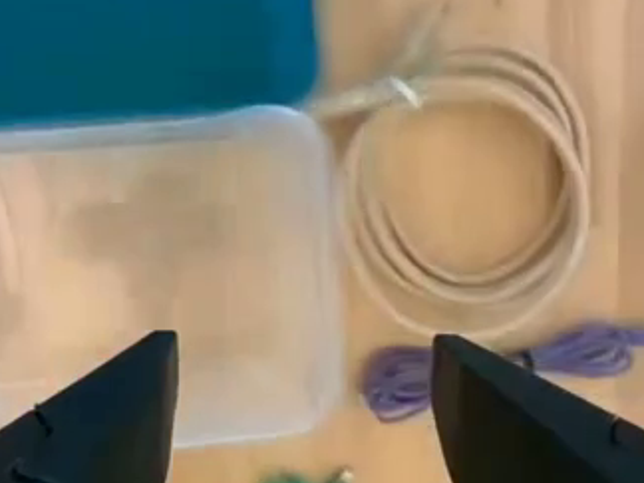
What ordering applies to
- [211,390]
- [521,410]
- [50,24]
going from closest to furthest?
[521,410] → [50,24] → [211,390]

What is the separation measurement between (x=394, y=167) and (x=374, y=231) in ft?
0.12

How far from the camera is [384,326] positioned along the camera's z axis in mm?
365

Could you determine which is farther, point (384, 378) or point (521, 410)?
point (384, 378)

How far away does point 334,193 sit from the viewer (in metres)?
0.35

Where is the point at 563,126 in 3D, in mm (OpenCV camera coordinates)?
(132, -64, 375)

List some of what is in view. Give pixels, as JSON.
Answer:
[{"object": "clear plastic rectangular bin", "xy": [78, 283]}]

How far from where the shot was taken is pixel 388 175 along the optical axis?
35.7 cm

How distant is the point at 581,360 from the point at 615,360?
22 mm

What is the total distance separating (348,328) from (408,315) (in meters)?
0.04

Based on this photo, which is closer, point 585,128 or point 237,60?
point 237,60

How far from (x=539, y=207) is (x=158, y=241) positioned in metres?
0.21

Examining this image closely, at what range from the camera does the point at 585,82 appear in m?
0.38

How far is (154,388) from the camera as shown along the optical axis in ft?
0.27

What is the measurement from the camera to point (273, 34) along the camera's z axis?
33.1cm

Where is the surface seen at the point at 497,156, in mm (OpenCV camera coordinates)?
(96, -47, 372)

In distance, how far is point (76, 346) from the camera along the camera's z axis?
1.062ft

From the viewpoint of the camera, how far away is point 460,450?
3.77 inches
